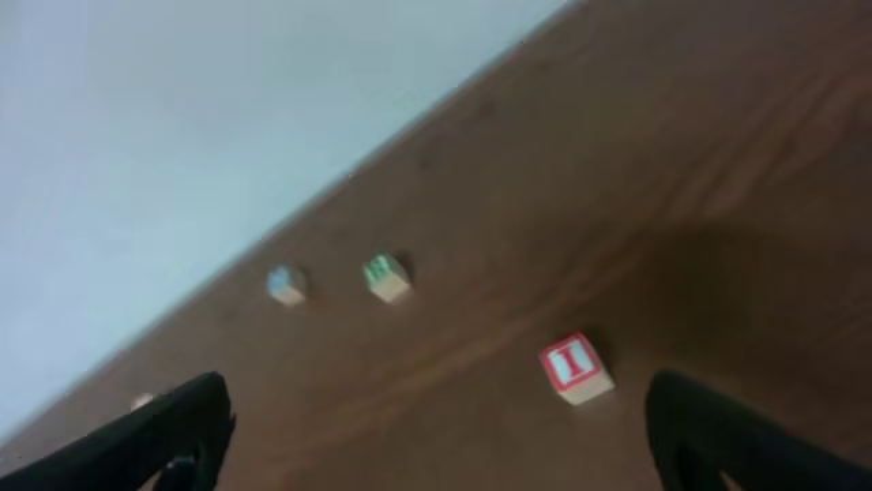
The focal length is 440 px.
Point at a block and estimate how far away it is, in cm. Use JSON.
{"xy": [579, 379], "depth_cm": 26.8}
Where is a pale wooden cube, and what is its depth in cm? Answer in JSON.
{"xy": [286, 280], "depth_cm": 49.8}
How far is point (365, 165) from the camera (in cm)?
59.9
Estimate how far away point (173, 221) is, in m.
0.608
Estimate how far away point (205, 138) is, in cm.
54.5
